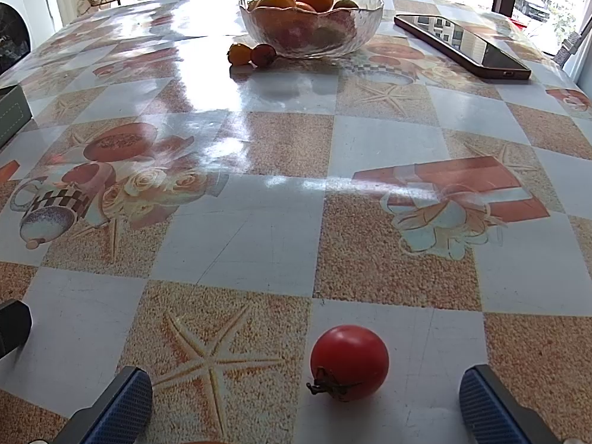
If this photo were rotated 180 degrees, which would then sit nearer the bottom edge, the small red tomato near <348, 359> or the dark phone?
Answer: the dark phone
When the dark phone and the small red tomato near <348, 359> are slid together sideways, which edge of the dark phone makes contact, right or left?
Answer: left
In 'from the camera, the dark phone is on the ___ of the small red tomato near <348, 359>', which option is incorrect, right or left?
Answer: left
If the dark phone were perfectly sharp in this shot, would any blur on the small red tomato near <348, 359> come from it being in front of the focus or behind the focus?
Answer: in front of the focus
